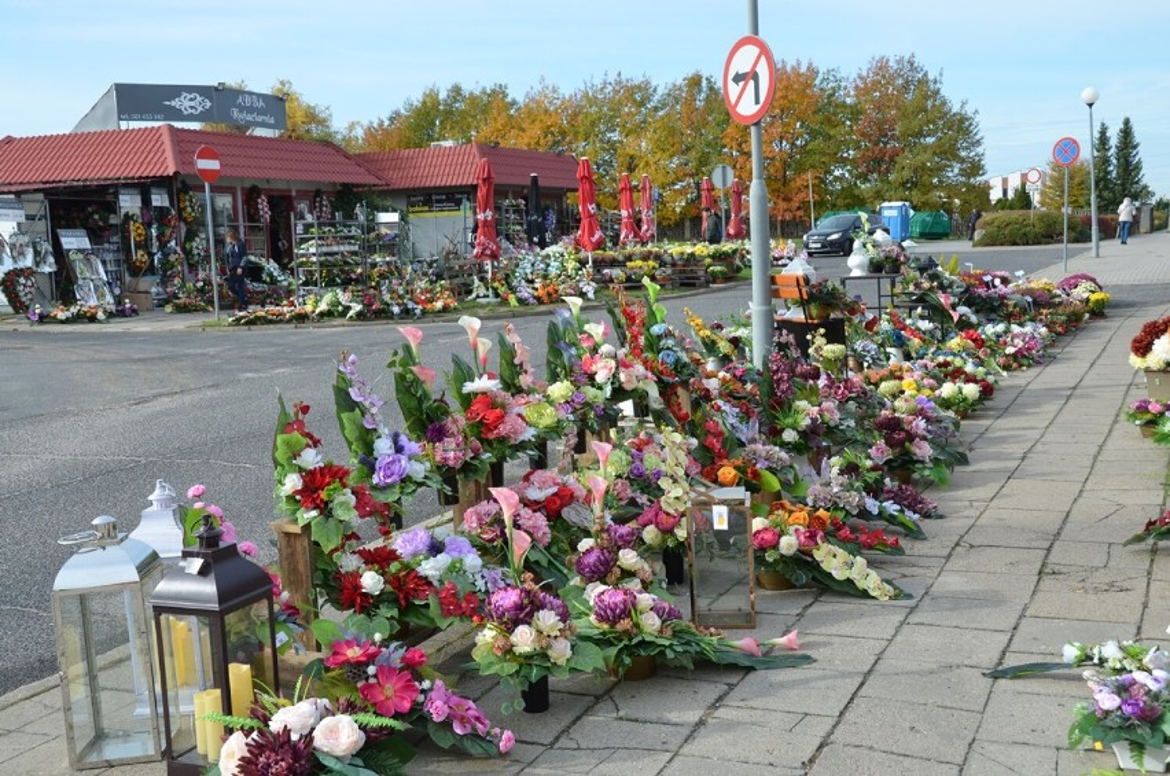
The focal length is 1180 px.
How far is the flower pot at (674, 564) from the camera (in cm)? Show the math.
Opposite edges: (673, 547), (675, 585)
Physical span ≈ 16.9 cm
Span in pixels = √((675 - 673)² + (585 - 547)²) = 38 px
Distance from the camera = focal length × physical span / span in pixels = 1180 × 16.9 / 38 = 524.8 cm
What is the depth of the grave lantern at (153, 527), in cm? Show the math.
Opposite edges: (157, 480), (167, 565)
Physical span ≈ 28.4 cm
Span in pixels = √((167 - 157)² + (565 - 480)²) = 86 px
Distance from the camera = focal length × physical span / span in pixels = 1180 × 28.4 / 86 = 389.7 cm
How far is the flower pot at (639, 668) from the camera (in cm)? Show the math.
Opposite edges: (624, 670), (657, 670)
Physical span ≈ 11.4 cm
Span in pixels = 657 - 624 = 33 px
Distance from the camera = focal length × physical span / span in pixels = 1180 × 11.4 / 33 = 407.6 cm
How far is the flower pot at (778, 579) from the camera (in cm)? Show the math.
Opposite edges: (756, 581), (795, 586)
Physical span ≈ 17.5 cm
Span in pixels = √((795 - 756)² + (586 - 581)²) = 39 px
Distance from the camera = focal length × physical span / span in pixels = 1180 × 17.5 / 39 = 529.5 cm
